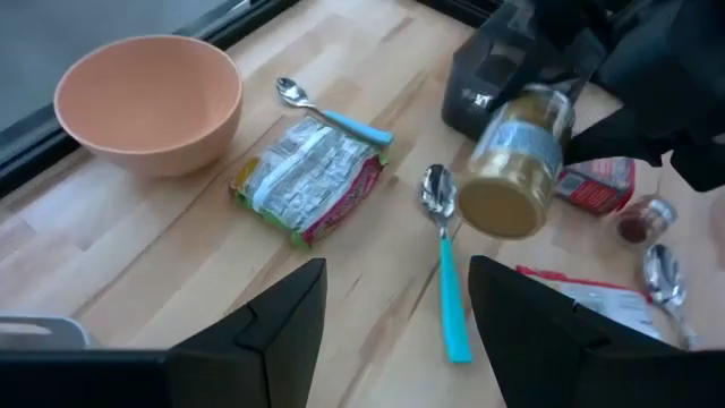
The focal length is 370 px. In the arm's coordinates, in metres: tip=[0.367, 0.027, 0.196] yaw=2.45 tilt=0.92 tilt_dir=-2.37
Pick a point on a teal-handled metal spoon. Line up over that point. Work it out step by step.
Teal-handled metal spoon: at (444, 272)
Going straight down, the gripper lands at: (342, 374)
Offset right in the picture ≈ 0.088 m
Offset up in the picture ≈ 0.085 m
Picture right, in the arm's axes = (cos(yaw), sin(yaw)) = (cos(2.45), sin(2.45)) = (-0.770, 0.638)
Picture up, in the arm's axes = (-sin(yaw), cos(yaw)) = (-0.638, -0.770)
Move = offset right * picture right + offset up * picture up = 0.088 * (-0.770, 0.638) + 0.085 * (-0.638, -0.770) = (-0.122, -0.009) m
Target = tip + move = (0.367, 0.027) + (-0.122, -0.009) = (0.245, 0.018) m
Length of the move = sqrt((-0.122)^2 + (-0.009)^2) = 0.122 m
Lined up before the move (within 0.02 m)? 0.122 >= 0.02, so no
